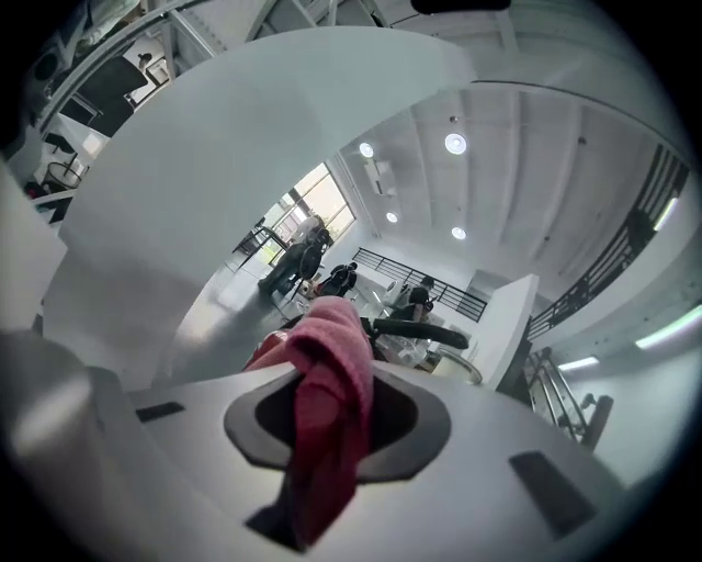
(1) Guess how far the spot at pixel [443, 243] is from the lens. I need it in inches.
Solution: roughly 255.5 inches
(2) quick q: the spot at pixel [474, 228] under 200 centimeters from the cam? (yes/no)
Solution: no
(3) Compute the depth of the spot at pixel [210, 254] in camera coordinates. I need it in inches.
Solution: roughly 9.0 inches
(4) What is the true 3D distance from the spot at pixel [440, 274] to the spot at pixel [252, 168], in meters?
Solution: roughly 6.805 meters
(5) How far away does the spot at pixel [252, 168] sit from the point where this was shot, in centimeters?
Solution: roughly 22.3 centimeters
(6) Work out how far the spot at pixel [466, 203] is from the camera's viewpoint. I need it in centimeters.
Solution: roughly 466.5 centimeters
